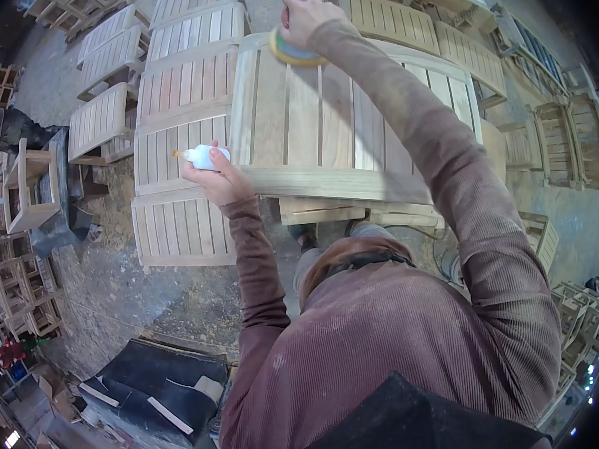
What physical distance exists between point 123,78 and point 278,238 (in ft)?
5.034

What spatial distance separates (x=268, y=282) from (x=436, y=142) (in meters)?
0.302

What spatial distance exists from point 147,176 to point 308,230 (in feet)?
2.670

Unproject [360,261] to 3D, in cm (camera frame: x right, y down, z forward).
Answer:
(10.4, 6.3, 37.7)

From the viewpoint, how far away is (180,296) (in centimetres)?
132.7

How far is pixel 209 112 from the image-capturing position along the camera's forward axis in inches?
29.56

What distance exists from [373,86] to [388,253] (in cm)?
26.5

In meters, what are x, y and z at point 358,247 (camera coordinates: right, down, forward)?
(0.108, 0.042, 0.414)

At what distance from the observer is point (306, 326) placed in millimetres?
222

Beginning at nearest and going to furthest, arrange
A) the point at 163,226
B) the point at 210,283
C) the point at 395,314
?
the point at 395,314 → the point at 163,226 → the point at 210,283

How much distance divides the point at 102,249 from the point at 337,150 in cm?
180.5

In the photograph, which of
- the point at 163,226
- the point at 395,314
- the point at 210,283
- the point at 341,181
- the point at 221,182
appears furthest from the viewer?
the point at 210,283

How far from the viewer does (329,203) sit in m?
0.809

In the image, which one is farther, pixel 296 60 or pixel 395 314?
pixel 296 60

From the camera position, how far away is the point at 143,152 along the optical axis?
763 mm

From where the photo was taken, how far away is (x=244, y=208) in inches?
12.58

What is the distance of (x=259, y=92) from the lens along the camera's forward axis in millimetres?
322

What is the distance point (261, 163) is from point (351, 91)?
7.51 inches

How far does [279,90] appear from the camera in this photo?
32.2 cm

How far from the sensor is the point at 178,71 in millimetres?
725

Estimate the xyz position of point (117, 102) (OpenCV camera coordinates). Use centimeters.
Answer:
(-85.9, -59.5, 72.8)
